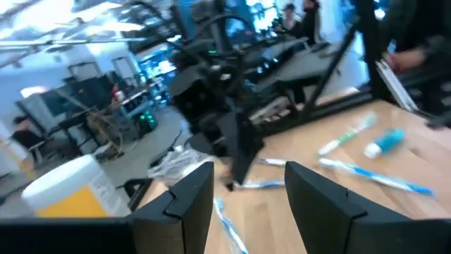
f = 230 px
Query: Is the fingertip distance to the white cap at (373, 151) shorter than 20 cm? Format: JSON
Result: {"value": false}
